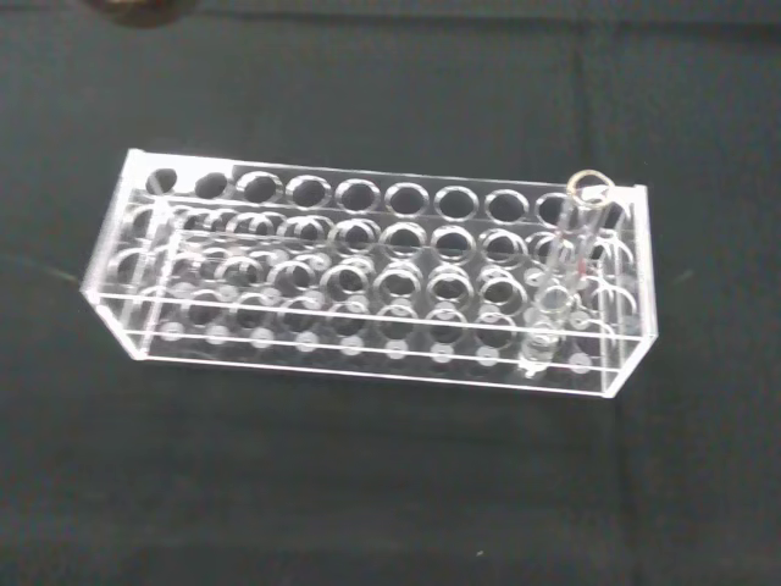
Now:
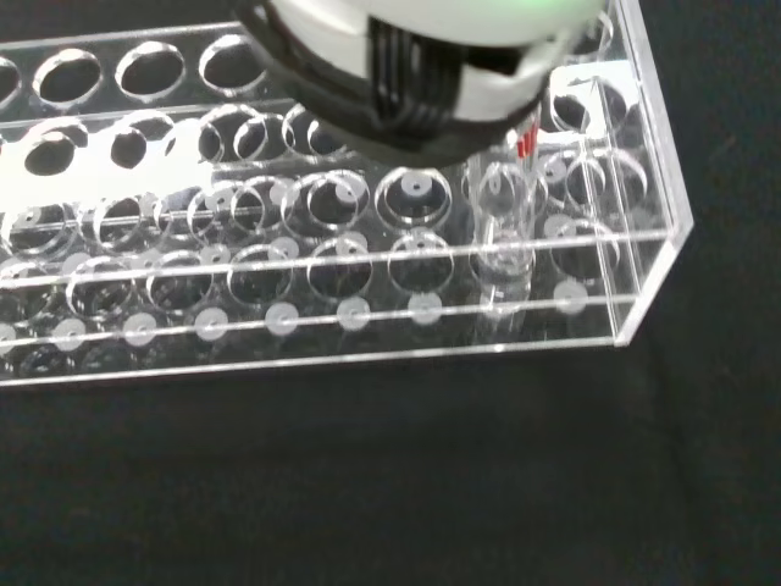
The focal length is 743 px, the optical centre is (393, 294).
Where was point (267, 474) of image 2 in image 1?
[375, 443]
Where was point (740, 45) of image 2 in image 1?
[713, 212]
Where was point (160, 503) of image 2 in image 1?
[307, 451]
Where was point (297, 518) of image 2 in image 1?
[391, 473]
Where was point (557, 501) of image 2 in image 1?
[553, 487]
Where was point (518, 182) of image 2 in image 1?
[562, 294]
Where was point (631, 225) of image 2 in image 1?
[623, 328]
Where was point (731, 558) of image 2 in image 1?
[654, 537]
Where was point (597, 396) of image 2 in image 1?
[586, 428]
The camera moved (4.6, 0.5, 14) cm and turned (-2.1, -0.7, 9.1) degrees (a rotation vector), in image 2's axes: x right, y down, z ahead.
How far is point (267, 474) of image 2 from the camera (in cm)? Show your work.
Match in image 1: (375, 443)
Lens distortion: small
With the camera's turn undone = (375, 443) rotated by (2.1, 0.7, -9.1) degrees = (406, 415)
Parallax in x = 406 − 267 = 139 px
Pixels from centre = 406 − 393 = 13 px
Depth = (focal length × move right − pixels from centre × move ahead) / parallax = (743 × 4.6 − 13 × 14) / 139 = (3417.8 − 182) / 139 = 3235.8 / 139 = 23.3 cm
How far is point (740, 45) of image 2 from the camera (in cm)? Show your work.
Match in image 1: (713, 212)
Lens distortion: small
With the camera's turn undone = (713, 212) rotated by (2.1, 0.7, -9.1) degrees = (706, 133)
Parallax in y = 133 − 45 = 88 px
Pixels from centre = 133 − 294 = -161 px
Depth = (focal length × move down − pixels from centre × move ahead) / parallax = (743 × 0.5 − (-161) × 14) / 88 = (371.5 − (-2254)) / 88 = 2625.5 / 88 = 29.8 cm
